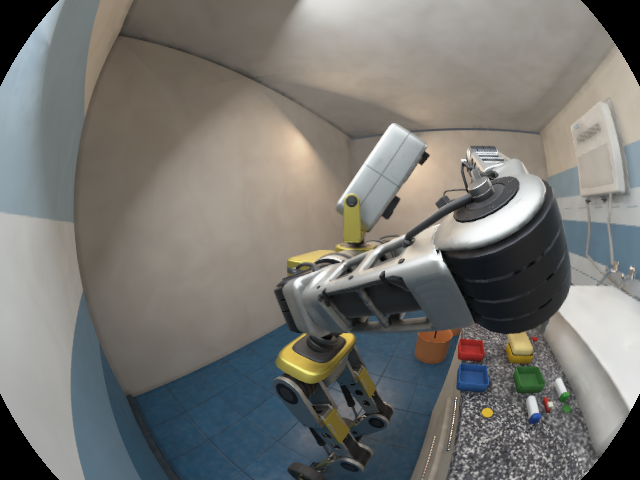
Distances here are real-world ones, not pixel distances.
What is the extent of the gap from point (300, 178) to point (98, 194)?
210.2 centimetres

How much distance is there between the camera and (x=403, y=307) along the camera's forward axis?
158 millimetres

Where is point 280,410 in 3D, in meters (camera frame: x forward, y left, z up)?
(1.094, 0.264, -1.139)

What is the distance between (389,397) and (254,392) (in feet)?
3.21

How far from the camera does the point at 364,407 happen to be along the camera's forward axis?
66.3 cm

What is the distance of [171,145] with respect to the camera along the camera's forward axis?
3.885 feet

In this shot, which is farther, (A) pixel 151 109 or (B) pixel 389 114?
(B) pixel 389 114

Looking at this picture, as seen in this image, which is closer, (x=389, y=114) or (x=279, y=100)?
(x=279, y=100)

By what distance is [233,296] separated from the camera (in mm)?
1768

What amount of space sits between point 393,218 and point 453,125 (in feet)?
6.21

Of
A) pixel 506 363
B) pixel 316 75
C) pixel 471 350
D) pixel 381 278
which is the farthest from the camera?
pixel 316 75

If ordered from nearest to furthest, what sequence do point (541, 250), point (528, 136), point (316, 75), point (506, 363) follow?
point (541, 250) < point (506, 363) < point (316, 75) < point (528, 136)

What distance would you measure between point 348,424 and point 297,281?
3.522ft

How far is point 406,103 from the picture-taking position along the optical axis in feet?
7.22

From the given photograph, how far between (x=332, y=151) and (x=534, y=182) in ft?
10.89

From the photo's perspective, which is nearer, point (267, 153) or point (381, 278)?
point (381, 278)

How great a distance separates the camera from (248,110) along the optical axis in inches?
68.17

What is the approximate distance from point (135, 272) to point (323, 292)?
4.895 feet

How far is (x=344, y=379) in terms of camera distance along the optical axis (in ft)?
2.21

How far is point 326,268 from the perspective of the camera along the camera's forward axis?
28.1 centimetres

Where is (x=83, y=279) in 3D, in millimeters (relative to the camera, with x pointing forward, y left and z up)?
(704, 1440, -240)

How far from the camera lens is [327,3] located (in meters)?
0.79

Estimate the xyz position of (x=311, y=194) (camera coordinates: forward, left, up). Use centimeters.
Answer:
(270.9, 10.9, 58.5)
